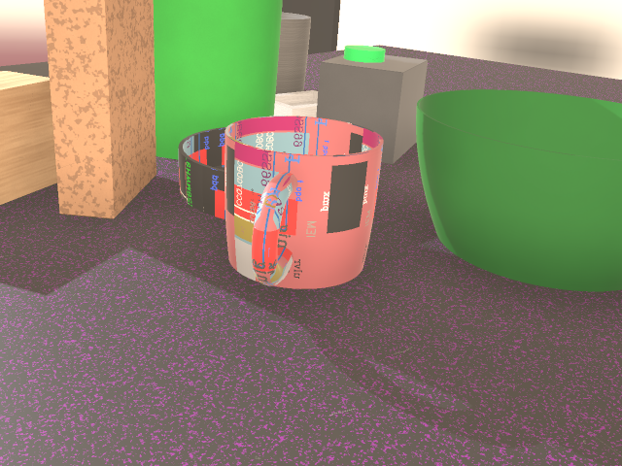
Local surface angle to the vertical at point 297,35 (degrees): 2
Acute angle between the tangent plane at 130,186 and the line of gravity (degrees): 0
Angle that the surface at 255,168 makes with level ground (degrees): 90
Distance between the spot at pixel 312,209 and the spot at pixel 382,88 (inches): 8.9
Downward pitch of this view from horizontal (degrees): 22
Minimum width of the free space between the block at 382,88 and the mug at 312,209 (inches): 6.1
